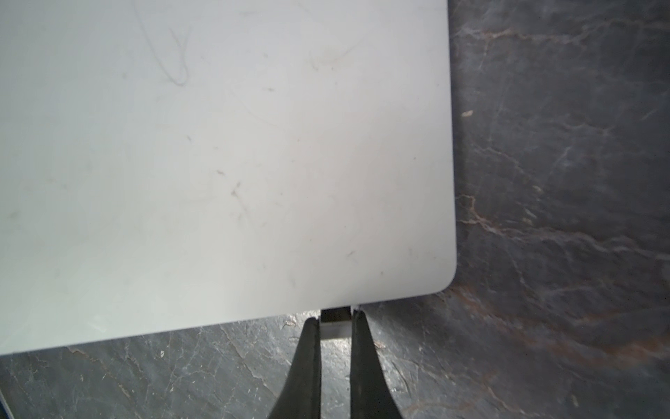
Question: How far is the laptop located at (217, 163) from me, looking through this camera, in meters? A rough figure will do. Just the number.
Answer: 0.09

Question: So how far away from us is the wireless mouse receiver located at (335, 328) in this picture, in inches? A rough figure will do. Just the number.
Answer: 4

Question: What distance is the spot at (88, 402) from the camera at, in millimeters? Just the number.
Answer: 191

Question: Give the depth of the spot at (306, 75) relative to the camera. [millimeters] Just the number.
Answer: 84

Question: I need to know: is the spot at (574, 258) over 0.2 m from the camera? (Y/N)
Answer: N

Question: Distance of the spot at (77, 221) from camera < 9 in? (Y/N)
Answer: Y

